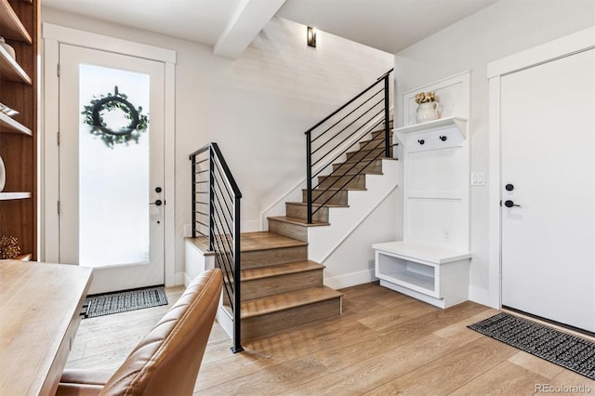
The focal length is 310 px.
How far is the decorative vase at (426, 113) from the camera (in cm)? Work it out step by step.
Edge pixels: (416, 112), (439, 112)
Actual span: about 23.2 cm
Span in pixels = 439 - 416 = 23 px
Distance = focal length * actual span / span in pixels = 310 * 23.2 / 23 = 312.7 cm
